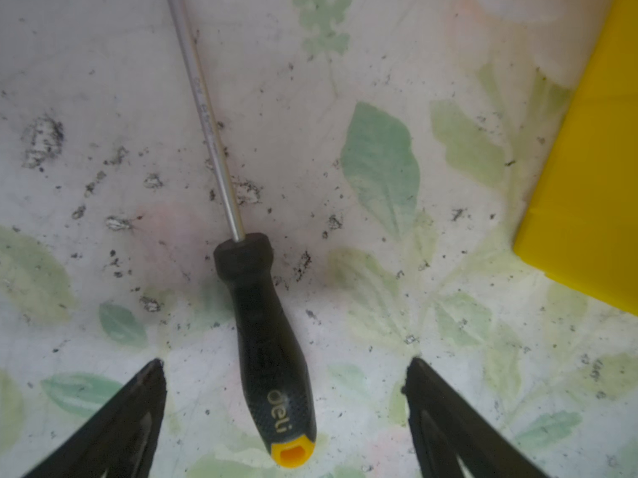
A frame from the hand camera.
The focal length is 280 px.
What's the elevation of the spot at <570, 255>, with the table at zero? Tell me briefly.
It's 1.0 inches up.
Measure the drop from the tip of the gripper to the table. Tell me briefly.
The tips are 1.2 inches up.
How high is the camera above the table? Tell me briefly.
The camera is at 4.4 inches.
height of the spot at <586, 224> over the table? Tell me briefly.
Its height is 1.0 inches.
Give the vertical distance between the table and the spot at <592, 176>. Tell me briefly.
It's 0.9 inches up.
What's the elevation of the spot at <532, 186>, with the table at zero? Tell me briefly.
It's 0.0 inches up.
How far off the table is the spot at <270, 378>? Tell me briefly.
Its height is 0.7 inches.
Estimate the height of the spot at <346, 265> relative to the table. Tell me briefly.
It's 0.0 inches up.
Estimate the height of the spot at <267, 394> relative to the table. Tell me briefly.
It's 0.7 inches up.
